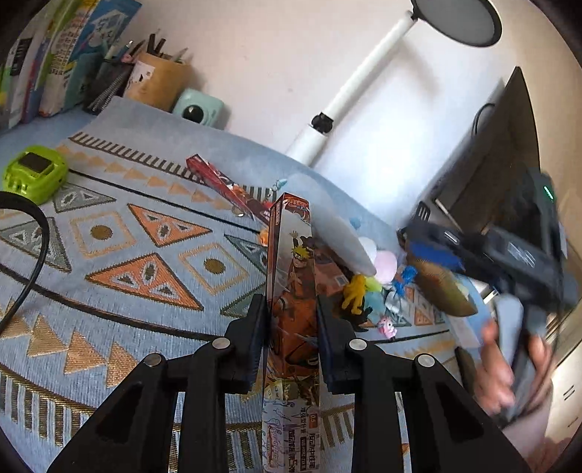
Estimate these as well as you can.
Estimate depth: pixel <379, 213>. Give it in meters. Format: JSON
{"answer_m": 0.599}
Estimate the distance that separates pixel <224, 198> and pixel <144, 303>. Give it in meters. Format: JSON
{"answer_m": 0.167}
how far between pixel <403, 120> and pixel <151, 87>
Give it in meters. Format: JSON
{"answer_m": 0.500}
